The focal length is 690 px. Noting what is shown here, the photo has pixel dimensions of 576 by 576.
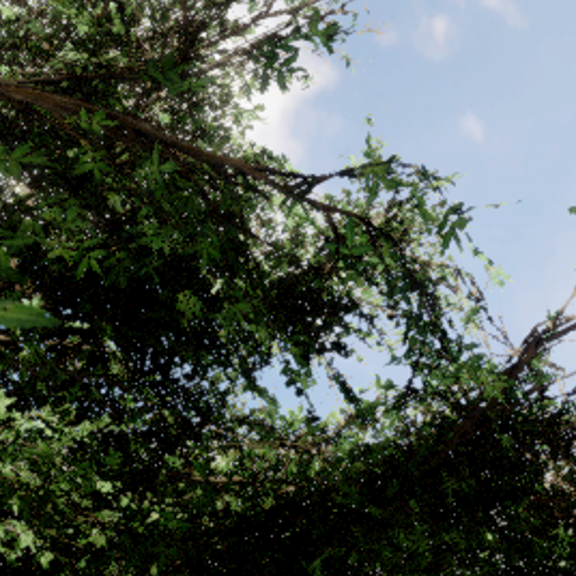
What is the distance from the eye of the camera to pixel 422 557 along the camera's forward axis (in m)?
2.03

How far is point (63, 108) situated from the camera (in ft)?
4.97

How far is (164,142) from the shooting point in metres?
1.53

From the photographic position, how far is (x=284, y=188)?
5.04ft

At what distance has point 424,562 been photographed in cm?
201

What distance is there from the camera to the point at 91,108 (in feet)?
4.98

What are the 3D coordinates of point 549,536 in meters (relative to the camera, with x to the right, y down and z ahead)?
(1.24, 1.18, 3.09)

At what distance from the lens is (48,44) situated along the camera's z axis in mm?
5394

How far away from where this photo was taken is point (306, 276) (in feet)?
21.2

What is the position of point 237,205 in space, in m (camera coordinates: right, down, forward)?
(-0.11, -0.16, 1.53)

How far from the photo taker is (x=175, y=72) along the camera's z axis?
1529 mm
